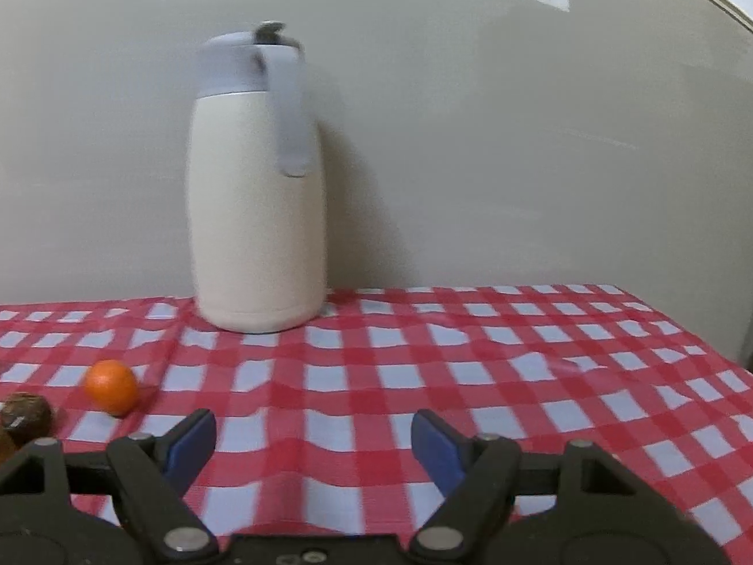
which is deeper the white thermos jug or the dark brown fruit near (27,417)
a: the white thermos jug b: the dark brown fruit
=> a
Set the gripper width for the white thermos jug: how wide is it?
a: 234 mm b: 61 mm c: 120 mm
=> c
